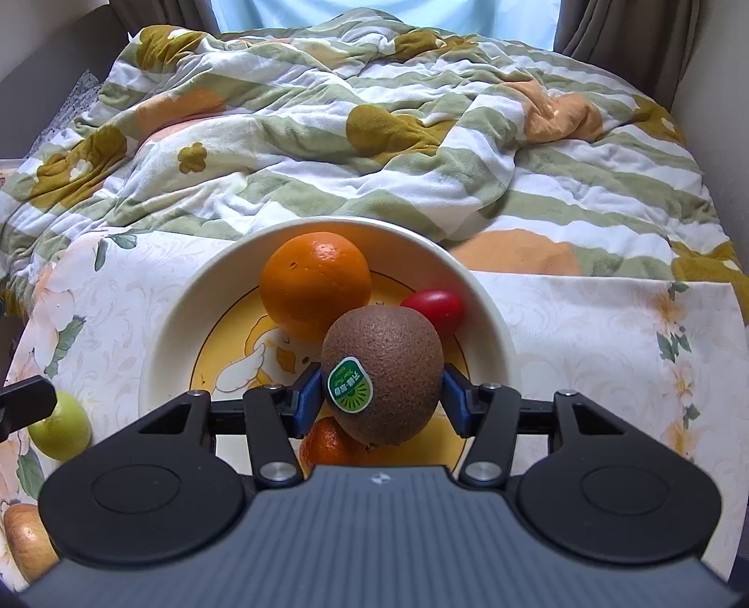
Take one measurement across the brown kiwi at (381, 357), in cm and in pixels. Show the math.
Physical span ≈ 5.1 cm
Opposite edges: (379, 305), (386, 444)
Span in the image = √((386 - 379)² + (444 - 305)²) = 139 px
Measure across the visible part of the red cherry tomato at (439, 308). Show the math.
Physical span ≈ 2.8 cm
Opposite edges: (418, 291), (459, 325)
Span in the image = √((459 - 418)² + (325 - 291)²) = 53 px
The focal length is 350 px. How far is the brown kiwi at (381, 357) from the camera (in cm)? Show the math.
Depth = focal length × physical span / span in the image = 350 × 5.1 / 139 = 12.8 cm
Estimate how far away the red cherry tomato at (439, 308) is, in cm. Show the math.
Depth = focal length × physical span / span in the image = 350 × 2.8 / 53 = 18.5 cm
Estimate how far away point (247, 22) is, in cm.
105.7
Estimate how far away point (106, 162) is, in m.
0.64
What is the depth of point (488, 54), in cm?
71.1
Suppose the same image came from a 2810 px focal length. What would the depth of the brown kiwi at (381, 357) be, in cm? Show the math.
Depth = focal length × physical span / span in the image = 2810 × 5.1 / 139 = 103.1 cm
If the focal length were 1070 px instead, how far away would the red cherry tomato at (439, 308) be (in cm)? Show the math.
Depth = focal length × physical span / span in the image = 1070 × 2.8 / 53 = 56.5 cm
